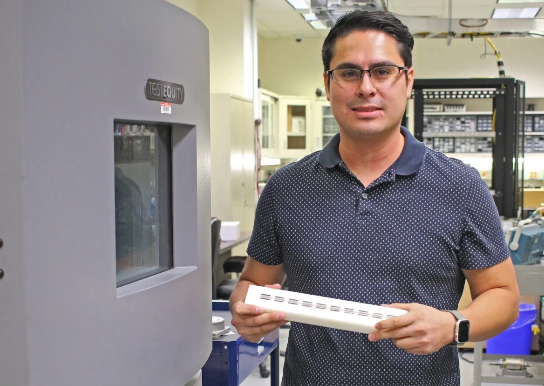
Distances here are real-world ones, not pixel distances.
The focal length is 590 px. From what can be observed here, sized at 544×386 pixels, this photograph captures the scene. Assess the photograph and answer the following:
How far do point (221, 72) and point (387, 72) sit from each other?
15.4ft

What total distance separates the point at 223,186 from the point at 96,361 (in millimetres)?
4280

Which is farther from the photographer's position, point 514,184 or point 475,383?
point 514,184

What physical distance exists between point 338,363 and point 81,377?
0.57m

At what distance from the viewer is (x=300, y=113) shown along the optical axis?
7.63m

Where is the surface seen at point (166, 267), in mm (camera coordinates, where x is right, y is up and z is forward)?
(-182, -128, 1015)

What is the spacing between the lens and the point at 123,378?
866 mm

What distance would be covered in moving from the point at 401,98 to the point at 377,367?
549mm

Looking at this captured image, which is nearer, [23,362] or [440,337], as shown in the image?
[23,362]

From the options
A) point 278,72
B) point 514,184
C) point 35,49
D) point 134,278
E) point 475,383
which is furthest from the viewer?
point 278,72

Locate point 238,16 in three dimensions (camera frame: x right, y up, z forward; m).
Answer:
(-0.32, 1.68, 5.61)

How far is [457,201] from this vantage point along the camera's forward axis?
1.22 m

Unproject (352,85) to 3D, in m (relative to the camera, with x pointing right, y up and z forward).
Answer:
(0.16, 0.22, 1.19)

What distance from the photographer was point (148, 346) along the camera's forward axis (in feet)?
2.97

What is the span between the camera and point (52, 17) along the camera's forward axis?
2.39ft

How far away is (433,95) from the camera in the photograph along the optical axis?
15.9 ft

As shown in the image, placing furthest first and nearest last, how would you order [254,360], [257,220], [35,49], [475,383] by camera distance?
[475,383]
[254,360]
[257,220]
[35,49]

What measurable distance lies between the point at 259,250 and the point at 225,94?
12.4 ft

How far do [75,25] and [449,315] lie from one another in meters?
0.78

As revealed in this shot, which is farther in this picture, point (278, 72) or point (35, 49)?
point (278, 72)

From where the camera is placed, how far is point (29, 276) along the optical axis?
0.73 m

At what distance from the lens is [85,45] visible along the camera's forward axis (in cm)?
77

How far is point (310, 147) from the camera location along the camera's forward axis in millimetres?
7688
